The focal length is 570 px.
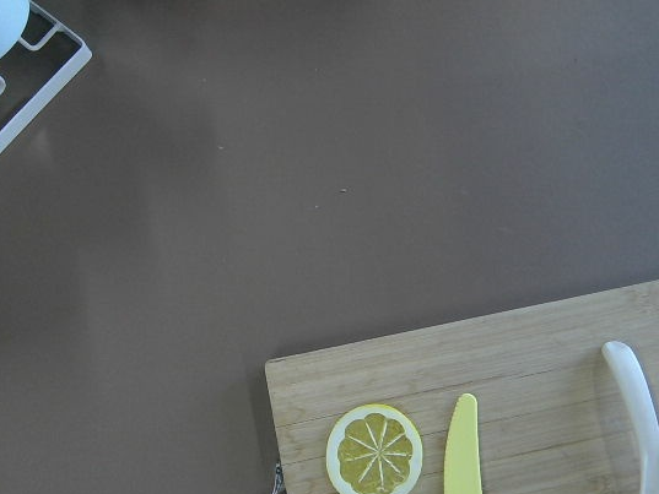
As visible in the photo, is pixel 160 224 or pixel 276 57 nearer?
pixel 160 224

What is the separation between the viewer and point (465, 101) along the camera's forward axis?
410 millimetres

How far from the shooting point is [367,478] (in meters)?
0.33

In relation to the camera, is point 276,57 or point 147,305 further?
point 276,57

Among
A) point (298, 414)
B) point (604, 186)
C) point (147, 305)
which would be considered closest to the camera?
point (298, 414)

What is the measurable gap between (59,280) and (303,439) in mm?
190

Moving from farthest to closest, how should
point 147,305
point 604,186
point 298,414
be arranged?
point 604,186, point 147,305, point 298,414

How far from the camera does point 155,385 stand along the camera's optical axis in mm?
361

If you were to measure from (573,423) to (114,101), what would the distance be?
37.1 cm

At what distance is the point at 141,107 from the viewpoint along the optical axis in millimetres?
402

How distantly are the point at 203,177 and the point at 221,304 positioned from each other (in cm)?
8.9

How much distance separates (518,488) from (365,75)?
291mm

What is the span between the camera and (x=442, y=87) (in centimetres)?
41.2

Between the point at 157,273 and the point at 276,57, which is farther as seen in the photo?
the point at 276,57

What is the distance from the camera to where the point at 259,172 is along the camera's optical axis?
0.39m

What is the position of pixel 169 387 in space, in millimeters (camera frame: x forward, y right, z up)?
(361, -102, -90)

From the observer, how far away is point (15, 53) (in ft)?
1.32

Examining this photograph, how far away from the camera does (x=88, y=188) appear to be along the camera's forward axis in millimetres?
389

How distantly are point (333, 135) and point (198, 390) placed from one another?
19.5cm

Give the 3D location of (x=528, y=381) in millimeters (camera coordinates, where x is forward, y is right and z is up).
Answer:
(353, 123, -84)

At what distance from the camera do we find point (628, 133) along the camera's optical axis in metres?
0.41

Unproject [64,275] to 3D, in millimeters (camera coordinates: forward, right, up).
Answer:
(375, -175, -19)

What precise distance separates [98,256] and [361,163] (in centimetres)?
18.8
